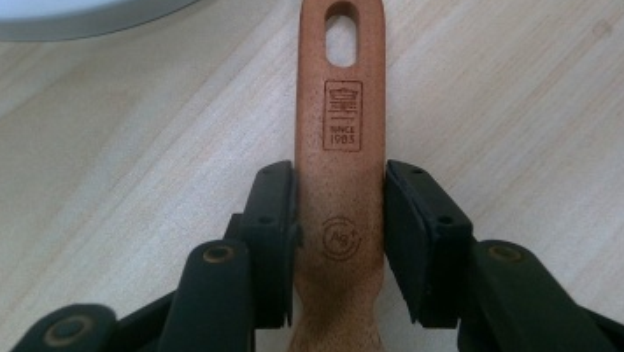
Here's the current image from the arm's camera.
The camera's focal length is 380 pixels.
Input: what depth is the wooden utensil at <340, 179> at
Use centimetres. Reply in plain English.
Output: I'd say 8.9 cm.
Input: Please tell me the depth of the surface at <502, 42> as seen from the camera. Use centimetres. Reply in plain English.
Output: 11.6 cm.
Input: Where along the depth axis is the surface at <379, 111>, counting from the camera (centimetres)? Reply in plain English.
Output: 9.1 cm from the camera.
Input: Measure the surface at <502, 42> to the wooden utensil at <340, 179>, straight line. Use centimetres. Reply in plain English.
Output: That's roughly 7.1 cm.
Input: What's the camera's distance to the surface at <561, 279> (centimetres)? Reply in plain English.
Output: Roughly 11.1 cm.
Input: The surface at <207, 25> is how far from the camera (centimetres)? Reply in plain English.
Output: 11.2 cm from the camera.
